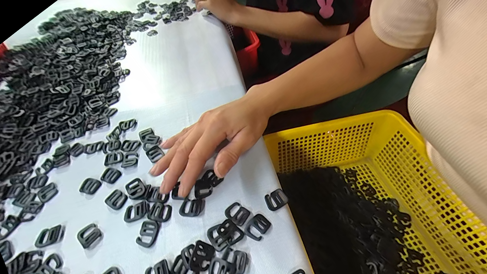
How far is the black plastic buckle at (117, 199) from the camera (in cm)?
23.3
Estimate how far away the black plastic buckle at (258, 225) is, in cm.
20.0
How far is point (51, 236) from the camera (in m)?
0.213
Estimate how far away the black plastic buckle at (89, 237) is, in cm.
21.1
